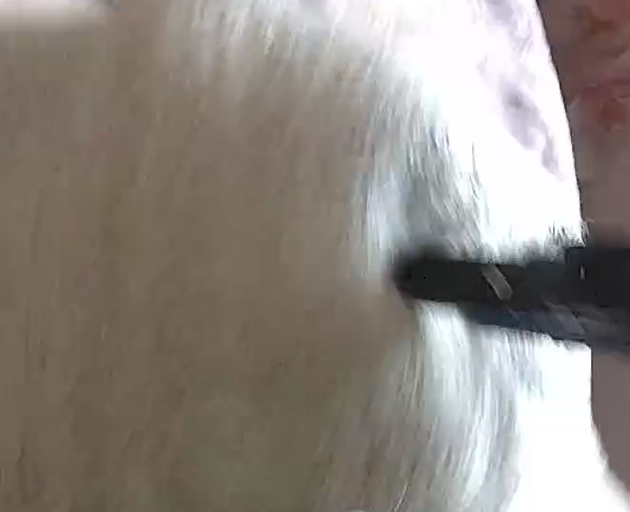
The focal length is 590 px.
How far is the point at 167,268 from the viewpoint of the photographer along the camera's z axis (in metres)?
0.151

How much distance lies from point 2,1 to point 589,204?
3.603ft

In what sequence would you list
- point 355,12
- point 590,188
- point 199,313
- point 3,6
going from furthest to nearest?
point 590,188
point 355,12
point 3,6
point 199,313

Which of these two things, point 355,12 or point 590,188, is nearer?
point 355,12

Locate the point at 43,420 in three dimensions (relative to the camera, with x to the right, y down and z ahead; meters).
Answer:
(-0.069, 0.042, 0.134)

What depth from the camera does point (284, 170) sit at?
0.173 metres

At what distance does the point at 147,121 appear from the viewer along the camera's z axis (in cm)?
15.8

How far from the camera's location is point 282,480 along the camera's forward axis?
150 mm

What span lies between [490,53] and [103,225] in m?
0.361

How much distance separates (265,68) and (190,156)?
0.140 feet

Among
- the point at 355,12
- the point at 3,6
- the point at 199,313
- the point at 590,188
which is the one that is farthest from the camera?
the point at 590,188

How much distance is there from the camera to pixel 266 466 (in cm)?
15.0

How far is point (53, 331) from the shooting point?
13.9cm

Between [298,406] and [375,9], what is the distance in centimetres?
27.9

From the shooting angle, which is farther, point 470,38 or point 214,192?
point 470,38

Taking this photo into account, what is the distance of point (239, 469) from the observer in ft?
0.481

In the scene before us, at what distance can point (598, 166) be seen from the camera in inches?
41.57

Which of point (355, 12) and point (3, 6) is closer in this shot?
point (3, 6)

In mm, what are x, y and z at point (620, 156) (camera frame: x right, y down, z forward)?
(606, -211, 1022)

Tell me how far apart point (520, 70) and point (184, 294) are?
38.9 centimetres

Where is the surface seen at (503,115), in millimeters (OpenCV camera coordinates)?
(139, -102, 399)

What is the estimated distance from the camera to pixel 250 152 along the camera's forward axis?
16.9cm

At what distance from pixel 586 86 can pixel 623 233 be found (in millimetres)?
291
